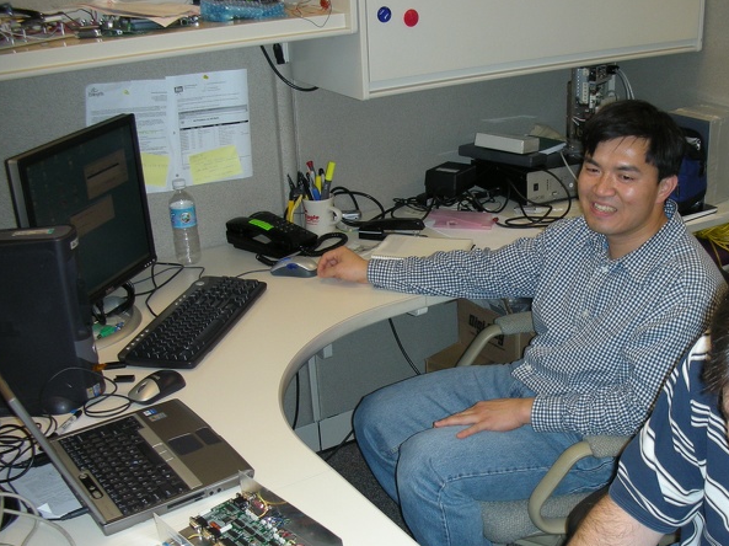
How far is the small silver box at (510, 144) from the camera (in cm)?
294.8
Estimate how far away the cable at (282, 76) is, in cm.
243.0
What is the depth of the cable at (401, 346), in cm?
282.8
